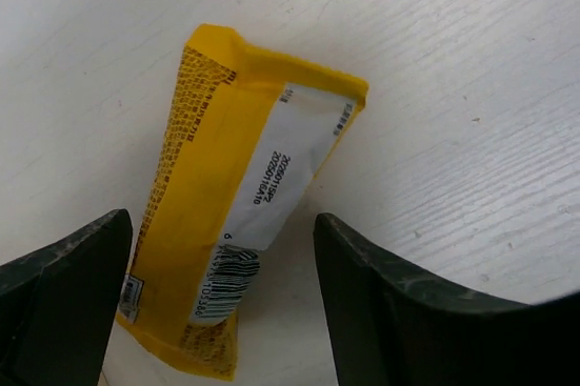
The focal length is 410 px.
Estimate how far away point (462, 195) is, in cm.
13.7
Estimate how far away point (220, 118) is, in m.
0.111
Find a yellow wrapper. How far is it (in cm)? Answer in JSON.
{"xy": [243, 182], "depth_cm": 11.0}
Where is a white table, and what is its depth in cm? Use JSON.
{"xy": [33, 44], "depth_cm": 16.5}
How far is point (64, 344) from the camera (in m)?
0.097
